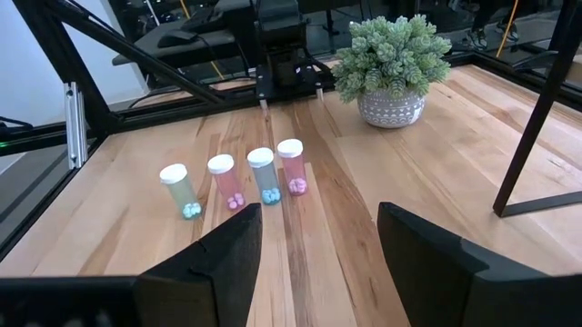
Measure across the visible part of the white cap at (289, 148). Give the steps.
Actual size ≈ 2.6 cm
Opposite edges: (277, 148), (302, 148)
Apparent size = 302 − 277 = 25 px
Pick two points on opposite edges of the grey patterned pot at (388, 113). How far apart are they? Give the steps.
Actual size ≈ 8.3 cm
Opposite edges: (359, 109), (422, 109)
Apparent size = 422 − 359 = 63 px
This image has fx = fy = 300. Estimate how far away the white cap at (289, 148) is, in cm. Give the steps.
Distance from the camera = focal length × actual size / apparent size = 300 × 2.6 / 25 = 31.2 cm
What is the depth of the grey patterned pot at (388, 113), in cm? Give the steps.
Distance from the camera = focal length × actual size / apparent size = 300 × 8.3 / 63 = 39.5 cm
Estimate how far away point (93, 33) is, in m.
0.46
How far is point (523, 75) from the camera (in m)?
0.47
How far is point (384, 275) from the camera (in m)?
0.24
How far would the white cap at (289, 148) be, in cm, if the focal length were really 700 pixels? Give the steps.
Distance from the camera = focal length × actual size / apparent size = 700 × 2.6 / 25 = 72.8 cm
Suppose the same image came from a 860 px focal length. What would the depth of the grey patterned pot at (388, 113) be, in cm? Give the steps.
Distance from the camera = focal length × actual size / apparent size = 860 × 8.3 / 63 = 113.3 cm
